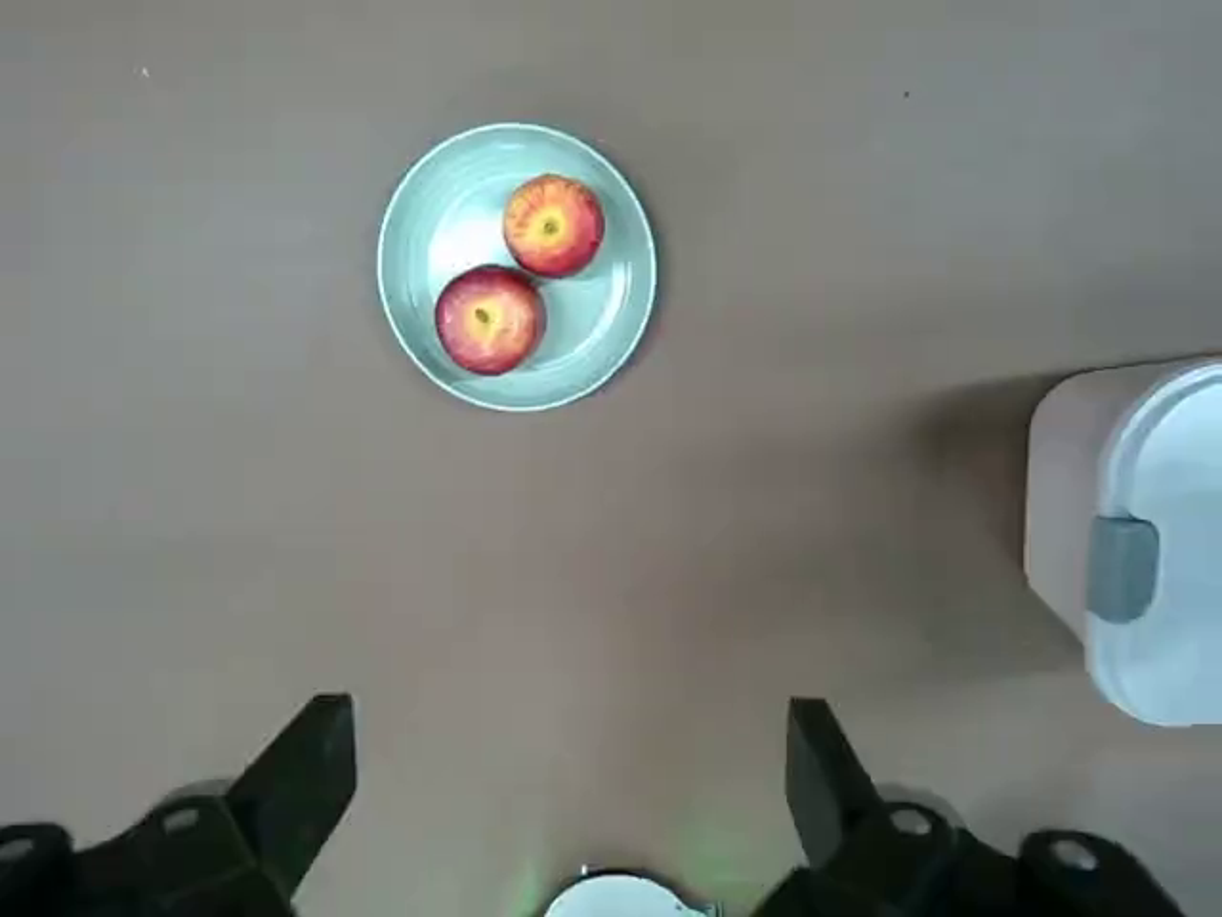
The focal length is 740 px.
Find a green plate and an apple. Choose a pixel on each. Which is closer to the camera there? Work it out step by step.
Green plate: pixel (443, 214), depth ≈ 53.6 cm
Apple: pixel (554, 228), depth ≈ 48.1 cm
Depths: 48.1 < 53.6
Closer: apple
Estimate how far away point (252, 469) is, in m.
0.59
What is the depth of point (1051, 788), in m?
0.67
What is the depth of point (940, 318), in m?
0.56
